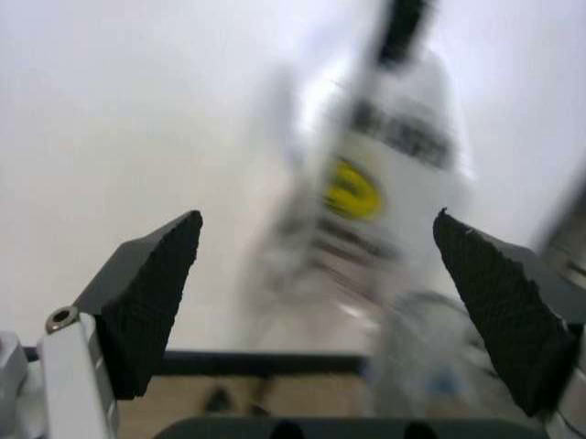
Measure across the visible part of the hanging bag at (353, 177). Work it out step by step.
Real span ≈ 27.3 cm
Endpoints: (275, 170), (467, 188)
Span in the image = √((467 - 275)² + (188 - 170)²) = 193 px
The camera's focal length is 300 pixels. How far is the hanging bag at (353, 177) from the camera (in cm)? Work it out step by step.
Depth = focal length · real span / span in the image = 300 · 27.3 / 193 = 42.4 cm
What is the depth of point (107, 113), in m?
0.36
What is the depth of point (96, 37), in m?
0.33
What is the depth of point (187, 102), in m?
0.38
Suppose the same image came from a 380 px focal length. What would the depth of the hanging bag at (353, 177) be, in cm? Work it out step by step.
Depth = focal length · real span / span in the image = 380 · 27.3 / 193 = 53.8 cm
